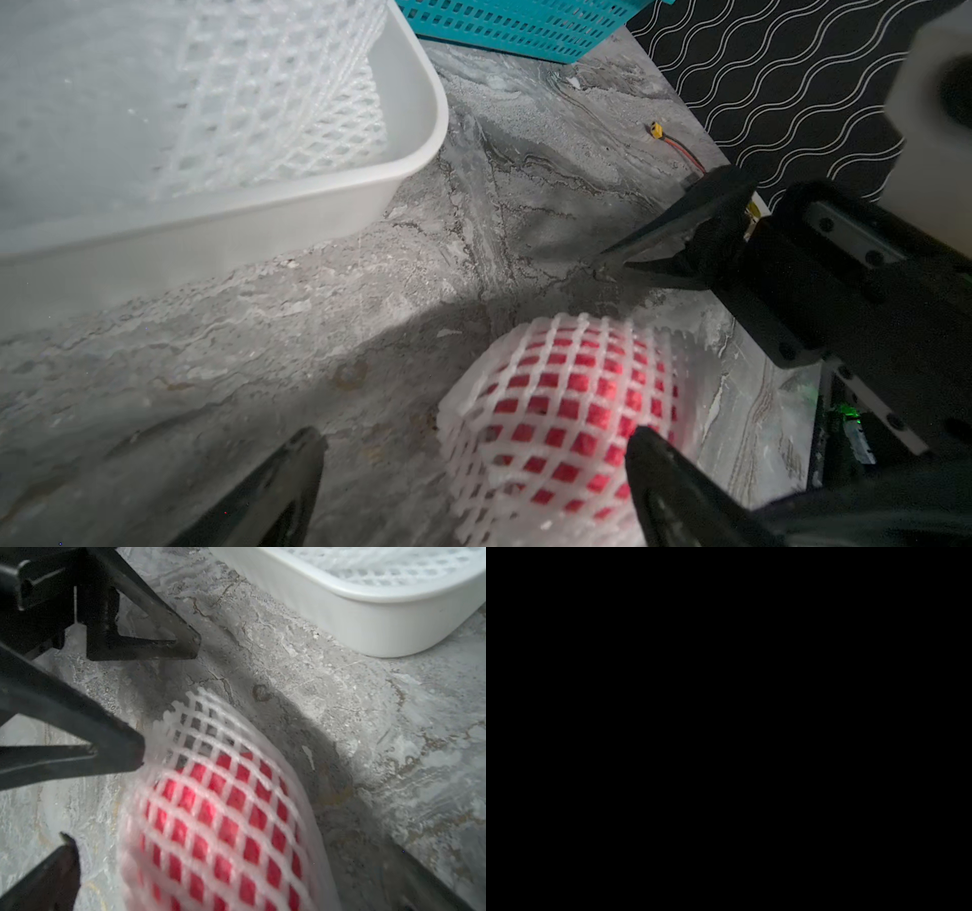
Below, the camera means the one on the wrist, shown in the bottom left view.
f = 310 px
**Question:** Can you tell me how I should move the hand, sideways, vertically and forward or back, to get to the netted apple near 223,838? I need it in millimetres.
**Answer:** left by 3 millimetres; up by 1 millimetre; forward by 8 millimetres

